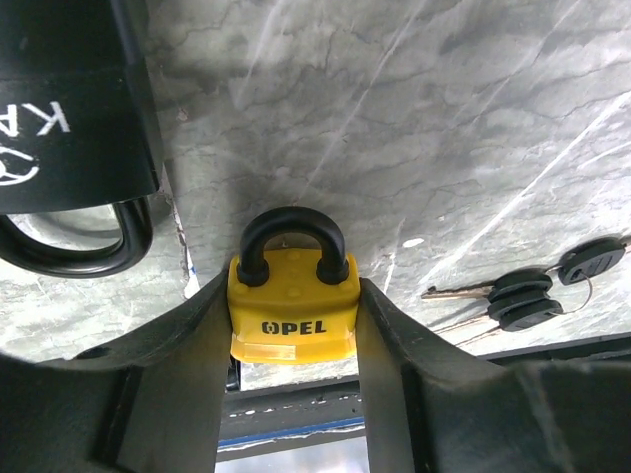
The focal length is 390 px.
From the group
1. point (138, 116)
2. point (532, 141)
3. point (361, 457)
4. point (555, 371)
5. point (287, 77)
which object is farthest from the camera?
point (361, 457)

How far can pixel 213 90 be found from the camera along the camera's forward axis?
0.303 ft

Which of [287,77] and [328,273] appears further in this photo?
[328,273]

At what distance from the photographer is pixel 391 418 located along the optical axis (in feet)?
0.265

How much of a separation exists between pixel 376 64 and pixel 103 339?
0.157 metres

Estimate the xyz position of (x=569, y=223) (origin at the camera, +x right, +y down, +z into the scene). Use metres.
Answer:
(0.107, -0.005, 0.163)

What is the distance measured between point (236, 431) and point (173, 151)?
265mm

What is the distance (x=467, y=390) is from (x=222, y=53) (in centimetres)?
8.1

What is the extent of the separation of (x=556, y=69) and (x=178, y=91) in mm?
99

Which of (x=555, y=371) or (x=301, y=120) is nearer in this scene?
(x=555, y=371)

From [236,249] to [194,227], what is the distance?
18mm

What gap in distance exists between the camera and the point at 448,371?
0.064 m

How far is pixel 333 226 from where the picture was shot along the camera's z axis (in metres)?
0.117

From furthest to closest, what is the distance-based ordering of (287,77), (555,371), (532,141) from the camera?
(532,141)
(287,77)
(555,371)

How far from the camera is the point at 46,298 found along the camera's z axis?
141mm

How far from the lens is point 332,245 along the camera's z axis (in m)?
0.118

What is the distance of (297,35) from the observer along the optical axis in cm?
8.6

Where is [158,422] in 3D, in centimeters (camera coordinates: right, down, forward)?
(-2.9, 3.4, 7.0)

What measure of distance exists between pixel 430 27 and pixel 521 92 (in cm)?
3.7

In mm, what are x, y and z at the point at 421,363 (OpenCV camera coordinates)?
(20, 23, 72)

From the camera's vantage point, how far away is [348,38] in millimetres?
89

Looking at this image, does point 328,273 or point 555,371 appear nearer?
point 555,371

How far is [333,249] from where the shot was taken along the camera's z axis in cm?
11.9
